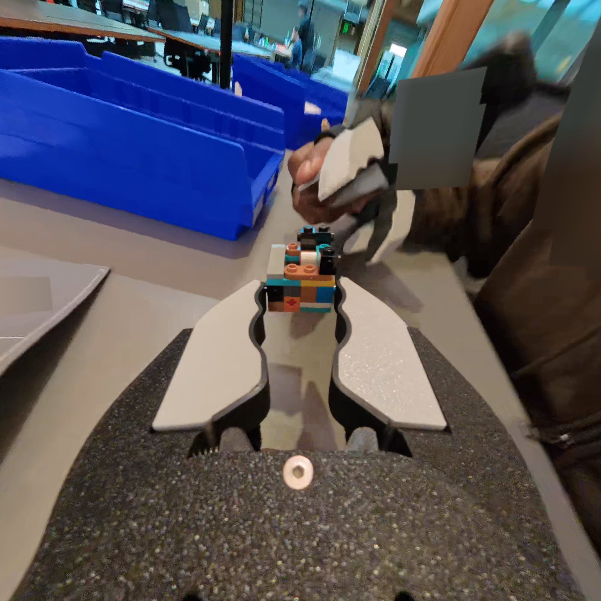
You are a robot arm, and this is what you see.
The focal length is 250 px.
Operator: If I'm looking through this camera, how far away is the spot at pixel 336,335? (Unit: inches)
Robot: Roughly 4.8 inches.
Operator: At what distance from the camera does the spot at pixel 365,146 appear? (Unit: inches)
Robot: Roughly 6.9 inches.
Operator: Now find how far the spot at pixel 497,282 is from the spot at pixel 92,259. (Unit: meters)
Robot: Roughly 0.414 meters.
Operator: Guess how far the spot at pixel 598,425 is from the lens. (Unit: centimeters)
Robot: Roughly 17.8 centimeters.
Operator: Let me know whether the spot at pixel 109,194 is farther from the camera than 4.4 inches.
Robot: Yes.
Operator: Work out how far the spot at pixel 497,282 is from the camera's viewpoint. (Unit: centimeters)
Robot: Roughly 29.0 centimeters.
